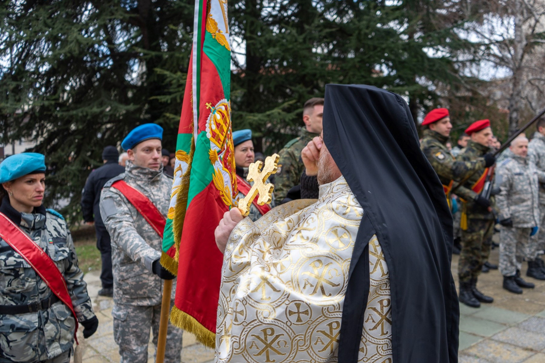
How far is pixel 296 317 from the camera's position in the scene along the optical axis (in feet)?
4.53

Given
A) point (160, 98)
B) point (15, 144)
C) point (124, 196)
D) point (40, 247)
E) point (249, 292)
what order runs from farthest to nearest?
point (15, 144) > point (160, 98) > point (124, 196) > point (40, 247) > point (249, 292)

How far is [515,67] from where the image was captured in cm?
1050

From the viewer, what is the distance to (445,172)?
5627 mm

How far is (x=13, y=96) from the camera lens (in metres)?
9.99

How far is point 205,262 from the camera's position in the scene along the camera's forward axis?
2371mm

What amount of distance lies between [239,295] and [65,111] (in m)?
10.5

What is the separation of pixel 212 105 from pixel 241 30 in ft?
27.8

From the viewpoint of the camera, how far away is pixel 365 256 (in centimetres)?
142

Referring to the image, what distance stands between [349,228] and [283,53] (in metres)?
8.84

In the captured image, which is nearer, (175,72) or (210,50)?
(210,50)

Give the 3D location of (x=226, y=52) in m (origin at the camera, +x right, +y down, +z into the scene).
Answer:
(-0.27, -0.76, 2.64)

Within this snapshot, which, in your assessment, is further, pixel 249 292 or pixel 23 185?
pixel 23 185

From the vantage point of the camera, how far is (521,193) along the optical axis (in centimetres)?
679

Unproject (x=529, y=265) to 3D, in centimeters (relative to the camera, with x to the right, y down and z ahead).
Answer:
(432, 141, 742)

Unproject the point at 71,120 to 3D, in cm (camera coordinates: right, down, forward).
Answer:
(-484, -147, 1078)

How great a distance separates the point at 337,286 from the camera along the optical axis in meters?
1.41

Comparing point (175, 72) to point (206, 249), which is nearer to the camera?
point (206, 249)

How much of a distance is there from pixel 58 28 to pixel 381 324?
33.7 ft

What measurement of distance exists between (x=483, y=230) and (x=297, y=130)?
5.96 metres

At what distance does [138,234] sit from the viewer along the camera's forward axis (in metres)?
3.26

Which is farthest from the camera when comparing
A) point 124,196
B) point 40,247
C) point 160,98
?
point 160,98

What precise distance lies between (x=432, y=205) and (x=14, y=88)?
10932 millimetres
